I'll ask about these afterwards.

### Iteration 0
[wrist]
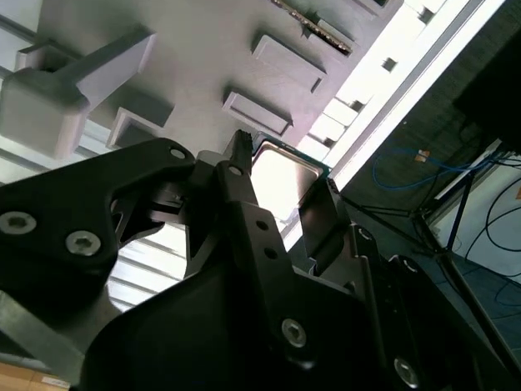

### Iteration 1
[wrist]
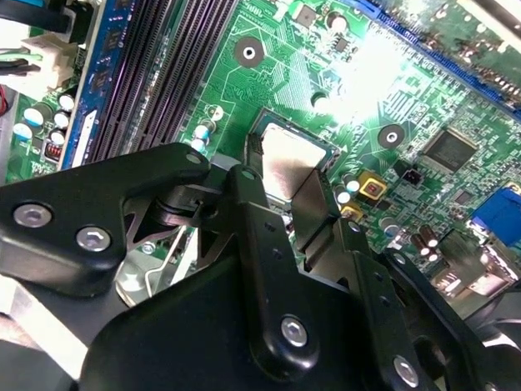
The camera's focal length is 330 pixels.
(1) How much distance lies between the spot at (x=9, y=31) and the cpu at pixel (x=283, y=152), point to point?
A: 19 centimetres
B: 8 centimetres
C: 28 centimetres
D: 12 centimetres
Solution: D
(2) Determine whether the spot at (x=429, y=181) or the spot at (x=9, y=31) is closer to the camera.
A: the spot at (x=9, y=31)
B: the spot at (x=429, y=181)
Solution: A
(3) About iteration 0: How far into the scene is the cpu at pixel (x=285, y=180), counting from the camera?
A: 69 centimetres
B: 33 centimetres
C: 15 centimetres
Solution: C
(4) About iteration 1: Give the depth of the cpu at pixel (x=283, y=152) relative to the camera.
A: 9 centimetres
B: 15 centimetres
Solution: B
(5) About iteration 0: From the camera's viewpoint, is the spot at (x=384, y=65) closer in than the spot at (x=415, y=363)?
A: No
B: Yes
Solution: A
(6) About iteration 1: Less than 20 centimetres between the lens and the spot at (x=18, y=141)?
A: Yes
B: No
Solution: A
